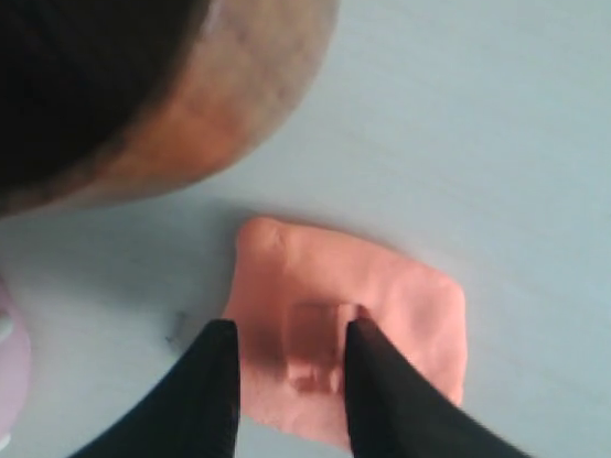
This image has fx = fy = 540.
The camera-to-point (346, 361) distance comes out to 11.3 cm.
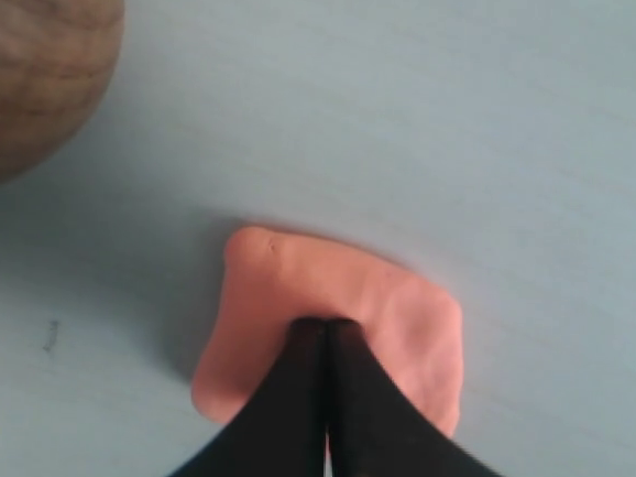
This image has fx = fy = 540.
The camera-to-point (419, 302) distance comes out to 10.3 cm.
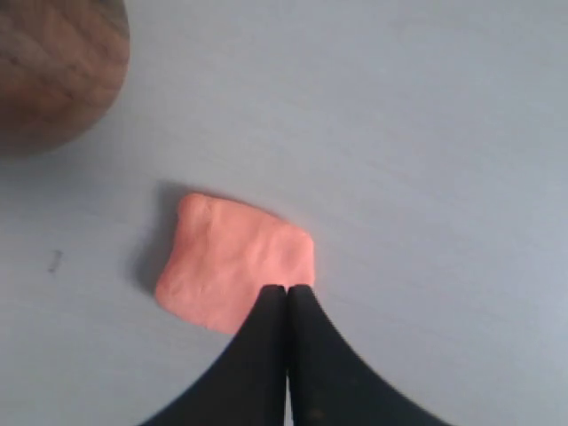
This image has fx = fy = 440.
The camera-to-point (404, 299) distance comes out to 17.7 cm.
